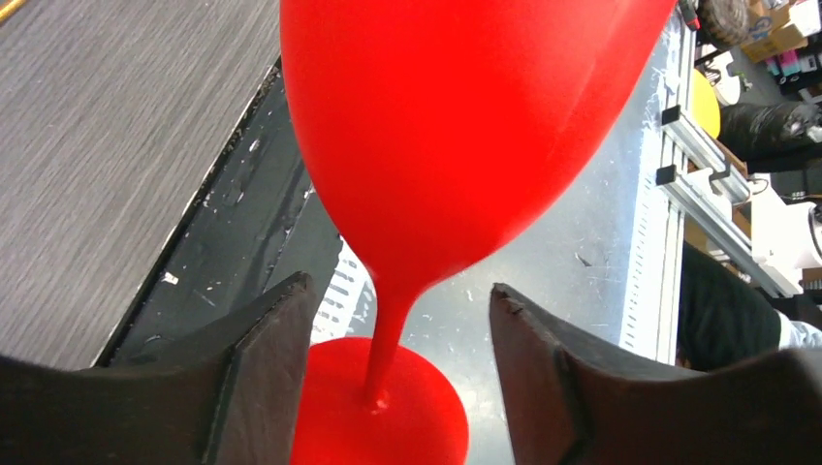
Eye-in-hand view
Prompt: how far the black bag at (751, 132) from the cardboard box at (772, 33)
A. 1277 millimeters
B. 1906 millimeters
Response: A

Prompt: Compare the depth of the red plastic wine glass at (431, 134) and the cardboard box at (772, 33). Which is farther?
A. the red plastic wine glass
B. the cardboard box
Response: B

